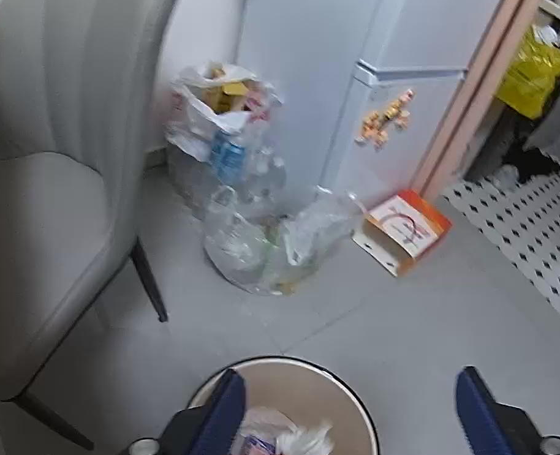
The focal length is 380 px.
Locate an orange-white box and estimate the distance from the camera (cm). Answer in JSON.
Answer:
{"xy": [401, 228], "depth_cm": 110.6}

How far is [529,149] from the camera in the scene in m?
1.847

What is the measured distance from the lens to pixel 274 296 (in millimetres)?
1009

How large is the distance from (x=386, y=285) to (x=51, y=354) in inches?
36.09

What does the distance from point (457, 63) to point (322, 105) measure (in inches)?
15.97

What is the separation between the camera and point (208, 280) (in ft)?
3.321

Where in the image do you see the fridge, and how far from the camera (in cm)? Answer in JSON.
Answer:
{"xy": [348, 8], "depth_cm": 72.2}

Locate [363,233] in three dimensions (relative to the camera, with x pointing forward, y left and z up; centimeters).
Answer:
(115.9, -26.0, -1.7)

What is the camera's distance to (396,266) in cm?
110.9

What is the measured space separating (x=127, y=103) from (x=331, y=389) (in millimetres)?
440

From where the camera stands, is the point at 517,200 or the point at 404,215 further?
the point at 517,200

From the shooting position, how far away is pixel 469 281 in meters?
1.147

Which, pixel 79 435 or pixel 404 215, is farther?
pixel 404 215

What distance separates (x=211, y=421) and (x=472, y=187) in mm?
1714

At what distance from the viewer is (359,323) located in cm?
98.4

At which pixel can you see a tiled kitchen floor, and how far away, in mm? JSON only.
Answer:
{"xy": [551, 234], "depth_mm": 1441}

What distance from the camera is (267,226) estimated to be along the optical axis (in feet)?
3.144

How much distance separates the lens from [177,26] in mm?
946

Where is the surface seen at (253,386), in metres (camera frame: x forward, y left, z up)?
(0.491, 0.042, -0.217)

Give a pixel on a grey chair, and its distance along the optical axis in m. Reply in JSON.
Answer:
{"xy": [42, 179], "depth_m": 0.589}

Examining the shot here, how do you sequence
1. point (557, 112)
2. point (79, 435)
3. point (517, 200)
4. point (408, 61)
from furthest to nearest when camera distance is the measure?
point (557, 112) > point (517, 200) > point (408, 61) > point (79, 435)
